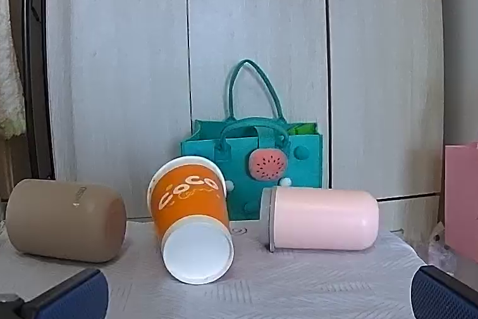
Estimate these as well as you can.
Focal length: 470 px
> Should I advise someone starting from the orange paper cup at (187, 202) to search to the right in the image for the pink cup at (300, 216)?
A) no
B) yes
B)
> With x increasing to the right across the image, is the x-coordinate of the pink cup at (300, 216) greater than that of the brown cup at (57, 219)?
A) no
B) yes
B)
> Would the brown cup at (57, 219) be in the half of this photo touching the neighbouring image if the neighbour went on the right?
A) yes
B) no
B)
